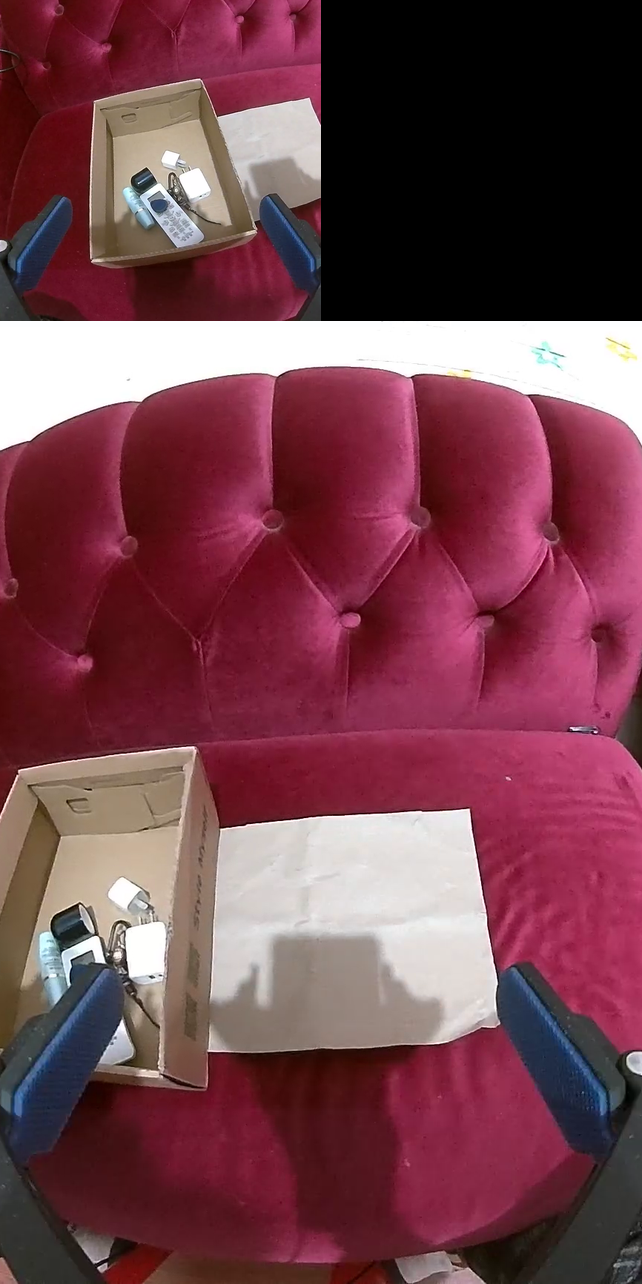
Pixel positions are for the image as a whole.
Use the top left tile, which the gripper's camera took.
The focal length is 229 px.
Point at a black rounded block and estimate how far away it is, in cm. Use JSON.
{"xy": [142, 178], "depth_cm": 40.2}
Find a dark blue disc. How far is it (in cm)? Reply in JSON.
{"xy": [158, 203], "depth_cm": 38.0}
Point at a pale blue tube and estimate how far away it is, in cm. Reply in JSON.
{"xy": [138, 207], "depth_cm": 38.0}
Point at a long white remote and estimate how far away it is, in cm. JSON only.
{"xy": [171, 217], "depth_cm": 36.3}
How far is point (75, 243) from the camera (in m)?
0.367
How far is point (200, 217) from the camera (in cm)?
37.3
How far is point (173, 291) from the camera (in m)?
0.296
